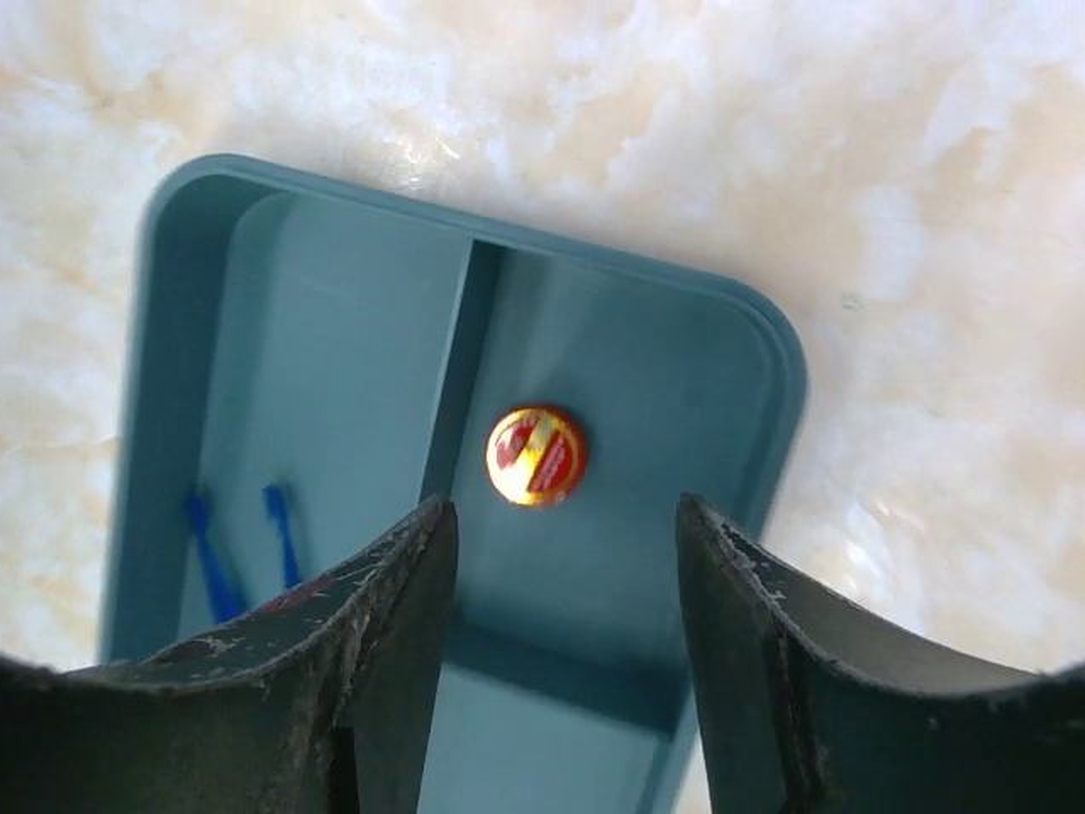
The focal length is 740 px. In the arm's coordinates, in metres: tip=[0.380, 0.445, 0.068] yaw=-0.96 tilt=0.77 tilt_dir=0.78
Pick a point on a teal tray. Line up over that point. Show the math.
Teal tray: at (358, 314)
Where the gripper would land: (594, 473)
Offset right in the picture ≈ -0.063 m
Offset up in the picture ≈ 0.041 m
Picture right, in the arm's axes = (cos(yaw), sin(yaw)) = (cos(-0.96), sin(-0.96)) = (0.574, -0.819)
Picture up, in the arm's axes = (-sin(yaw), cos(yaw)) = (0.819, 0.574)
Move = offset right × picture right + offset up × picture up = -0.063 × (0.574, -0.819) + 0.041 × (0.819, 0.574) = (-0.003, 0.075) m
Goal = tip + move = (0.380, 0.445) + (-0.003, 0.075) = (0.377, 0.520) m
Length of the move = √((-0.003)² + 0.075²) = 0.075 m
Already lined up (within 0.02 m)? 0.075 ≥ 0.02, so no
